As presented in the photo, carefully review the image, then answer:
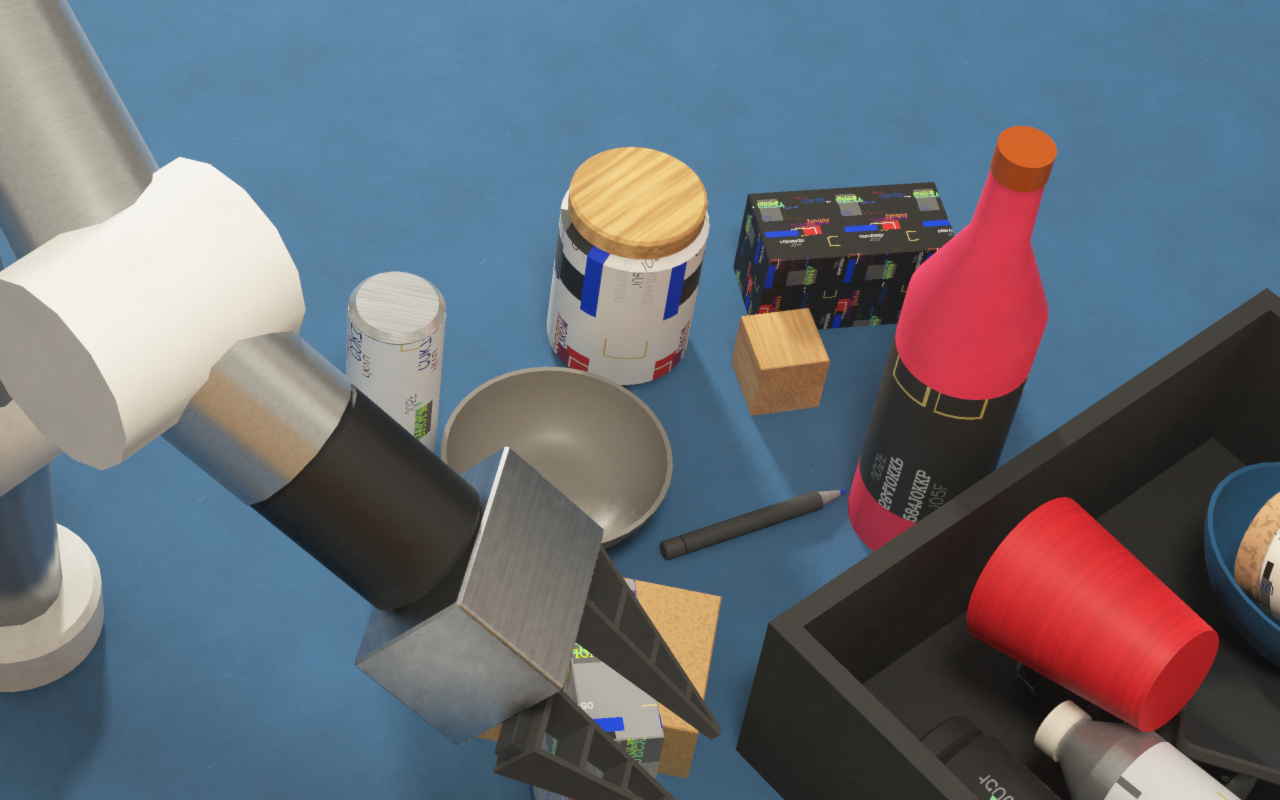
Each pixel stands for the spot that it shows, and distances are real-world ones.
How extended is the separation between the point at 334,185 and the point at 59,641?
402 mm

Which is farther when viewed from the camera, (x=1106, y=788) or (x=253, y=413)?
(x=1106, y=788)

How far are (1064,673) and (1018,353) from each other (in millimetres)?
170

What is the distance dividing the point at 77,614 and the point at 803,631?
15.15 inches

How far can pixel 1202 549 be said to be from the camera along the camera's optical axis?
4.858ft

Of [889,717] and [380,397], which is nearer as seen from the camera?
[889,717]

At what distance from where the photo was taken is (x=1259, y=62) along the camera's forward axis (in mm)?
1778

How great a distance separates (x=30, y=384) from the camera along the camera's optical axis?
2.733 feet

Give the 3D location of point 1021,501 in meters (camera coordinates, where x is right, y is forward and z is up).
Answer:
(0.209, 1.372, -0.056)

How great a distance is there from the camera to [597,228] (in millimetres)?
1426

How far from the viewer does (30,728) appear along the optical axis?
4.325 feet

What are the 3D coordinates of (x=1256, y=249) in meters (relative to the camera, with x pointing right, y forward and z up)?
(0.407, 1.655, 0.099)

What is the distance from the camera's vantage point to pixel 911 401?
4.456 ft

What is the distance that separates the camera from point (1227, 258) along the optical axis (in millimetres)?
1646

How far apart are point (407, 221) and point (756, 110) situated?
0.26 m

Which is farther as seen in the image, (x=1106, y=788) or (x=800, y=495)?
(x=800, y=495)

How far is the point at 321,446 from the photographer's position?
0.84 metres
